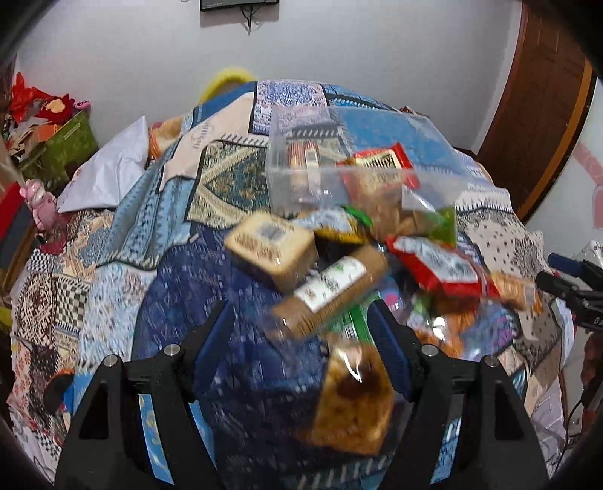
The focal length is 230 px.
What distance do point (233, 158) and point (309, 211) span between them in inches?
6.96

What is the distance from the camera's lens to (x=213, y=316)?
9.2cm

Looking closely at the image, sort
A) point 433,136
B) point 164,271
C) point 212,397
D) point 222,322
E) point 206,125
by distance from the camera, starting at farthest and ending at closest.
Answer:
point 206,125
point 433,136
point 164,271
point 212,397
point 222,322

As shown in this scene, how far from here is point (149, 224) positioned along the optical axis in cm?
29.3

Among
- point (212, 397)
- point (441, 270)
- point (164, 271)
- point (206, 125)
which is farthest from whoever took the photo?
point (206, 125)

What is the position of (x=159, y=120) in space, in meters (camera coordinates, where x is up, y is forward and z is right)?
(0.762, 1.082, -0.880)

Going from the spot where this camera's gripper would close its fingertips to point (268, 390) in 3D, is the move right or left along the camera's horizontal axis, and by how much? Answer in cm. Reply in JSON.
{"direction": "left", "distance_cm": 2.4}

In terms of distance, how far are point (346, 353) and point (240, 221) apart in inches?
7.85

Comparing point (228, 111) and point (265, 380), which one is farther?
point (228, 111)

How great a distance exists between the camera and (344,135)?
38.0cm

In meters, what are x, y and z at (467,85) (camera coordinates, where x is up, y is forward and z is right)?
(1.247, 1.141, 1.305)

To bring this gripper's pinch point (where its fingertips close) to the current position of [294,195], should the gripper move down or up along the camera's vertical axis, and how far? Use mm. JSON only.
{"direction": "up", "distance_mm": 87}

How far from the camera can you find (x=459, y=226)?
0.904ft

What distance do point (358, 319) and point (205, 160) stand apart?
32.1 centimetres

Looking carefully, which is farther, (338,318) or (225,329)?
(338,318)

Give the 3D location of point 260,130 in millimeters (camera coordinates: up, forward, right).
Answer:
(209, 389, -77)

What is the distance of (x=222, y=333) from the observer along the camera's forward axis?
0.298ft

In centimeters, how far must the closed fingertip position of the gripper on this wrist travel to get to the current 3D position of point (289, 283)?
6.5

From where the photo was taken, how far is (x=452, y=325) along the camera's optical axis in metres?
0.153

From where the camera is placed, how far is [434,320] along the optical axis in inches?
6.20

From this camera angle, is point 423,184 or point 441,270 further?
point 423,184

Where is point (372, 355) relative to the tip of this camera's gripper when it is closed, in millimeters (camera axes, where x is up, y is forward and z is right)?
(-32, -8, 42)

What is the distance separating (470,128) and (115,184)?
8.091 ft

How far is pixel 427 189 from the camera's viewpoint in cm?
24.3

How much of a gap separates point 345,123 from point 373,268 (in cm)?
29.3

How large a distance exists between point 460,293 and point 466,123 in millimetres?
2156

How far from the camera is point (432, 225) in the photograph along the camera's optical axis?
0.694 ft
